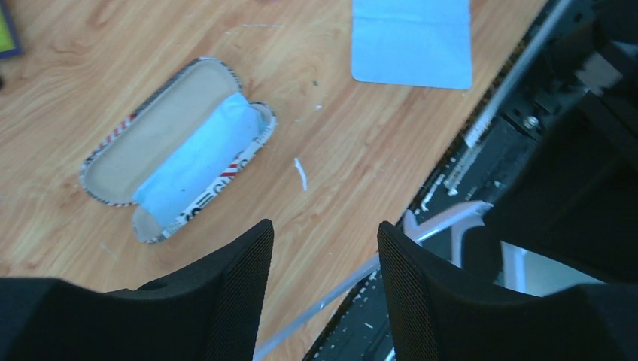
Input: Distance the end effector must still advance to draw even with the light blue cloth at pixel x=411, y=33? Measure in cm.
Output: approx. 27.8 centimetres
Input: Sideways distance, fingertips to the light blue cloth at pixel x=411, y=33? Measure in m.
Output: 0.091 metres right
